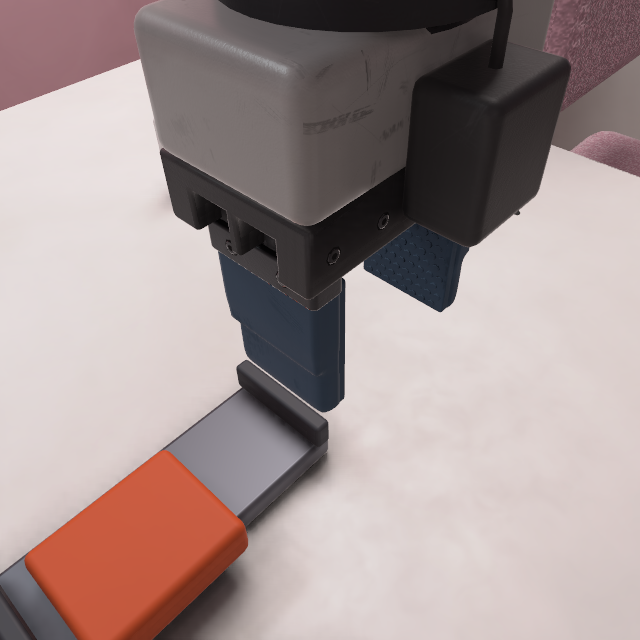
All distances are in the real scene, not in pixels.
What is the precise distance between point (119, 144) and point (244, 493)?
0.53 metres

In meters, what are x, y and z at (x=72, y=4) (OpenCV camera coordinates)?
(-0.886, -1.129, 2.187)

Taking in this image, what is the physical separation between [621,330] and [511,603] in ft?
0.86

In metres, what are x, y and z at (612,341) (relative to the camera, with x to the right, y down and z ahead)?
(0.242, 0.018, 0.505)

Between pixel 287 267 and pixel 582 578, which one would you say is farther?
pixel 582 578

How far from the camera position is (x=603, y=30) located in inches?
30.83

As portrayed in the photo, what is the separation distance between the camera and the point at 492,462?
427mm

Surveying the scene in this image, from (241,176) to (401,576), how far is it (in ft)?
1.03

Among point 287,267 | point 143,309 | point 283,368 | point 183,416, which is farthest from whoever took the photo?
point 143,309

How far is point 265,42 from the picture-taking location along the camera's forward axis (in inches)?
4.46

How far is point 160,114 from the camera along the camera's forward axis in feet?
0.47

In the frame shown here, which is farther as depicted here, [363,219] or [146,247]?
[146,247]

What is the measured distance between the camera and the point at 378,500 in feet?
1.34

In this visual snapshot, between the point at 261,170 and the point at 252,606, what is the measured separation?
1.023 ft

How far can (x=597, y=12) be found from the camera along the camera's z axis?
74.3cm

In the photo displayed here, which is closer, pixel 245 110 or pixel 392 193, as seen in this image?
pixel 245 110

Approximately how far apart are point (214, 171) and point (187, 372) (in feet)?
1.22

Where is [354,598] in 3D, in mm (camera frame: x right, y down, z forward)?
(21, 166, 364)

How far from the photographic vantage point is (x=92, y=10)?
2249 mm

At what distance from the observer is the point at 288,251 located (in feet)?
0.45

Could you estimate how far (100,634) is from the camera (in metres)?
0.31

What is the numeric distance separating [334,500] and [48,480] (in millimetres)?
199

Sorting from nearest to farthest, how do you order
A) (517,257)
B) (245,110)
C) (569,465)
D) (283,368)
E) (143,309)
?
1. (245,110)
2. (283,368)
3. (569,465)
4. (143,309)
5. (517,257)
